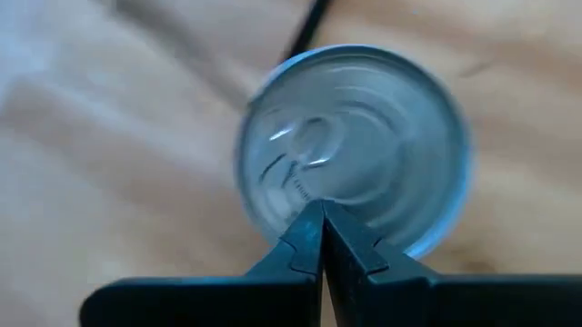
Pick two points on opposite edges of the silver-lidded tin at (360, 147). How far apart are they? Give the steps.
Physical size ≈ 9.3 cm
Edges: (240, 134), (468, 160)
Apparent size = √((468 − 240)² + (160 − 134)²) = 229 px
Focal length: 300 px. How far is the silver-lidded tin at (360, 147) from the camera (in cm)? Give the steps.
Distance from the camera = focal length × physical size ÷ apparent size = 300 × 9.3 ÷ 229 = 12.2 cm
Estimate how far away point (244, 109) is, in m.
0.138
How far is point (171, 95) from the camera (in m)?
0.145
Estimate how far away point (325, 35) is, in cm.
13.6
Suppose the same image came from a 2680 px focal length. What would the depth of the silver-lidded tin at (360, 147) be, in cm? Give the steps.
Distance from the camera = focal length × physical size ÷ apparent size = 2680 × 9.3 ÷ 229 = 108.8 cm
